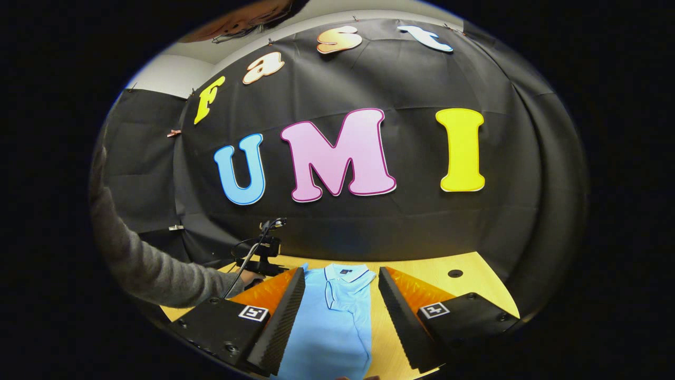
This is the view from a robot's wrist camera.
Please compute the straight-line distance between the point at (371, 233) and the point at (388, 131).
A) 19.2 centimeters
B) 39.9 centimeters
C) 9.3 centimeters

B) 39.9 centimeters

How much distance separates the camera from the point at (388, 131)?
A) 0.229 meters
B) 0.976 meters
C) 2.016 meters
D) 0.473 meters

D) 0.473 meters

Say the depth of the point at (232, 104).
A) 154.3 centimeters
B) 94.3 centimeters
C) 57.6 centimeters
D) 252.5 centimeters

C) 57.6 centimeters

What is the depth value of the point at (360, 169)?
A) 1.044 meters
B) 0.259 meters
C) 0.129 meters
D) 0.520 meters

D) 0.520 meters

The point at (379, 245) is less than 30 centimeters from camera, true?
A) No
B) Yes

A) No

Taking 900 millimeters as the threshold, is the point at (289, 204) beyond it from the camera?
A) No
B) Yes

A) No

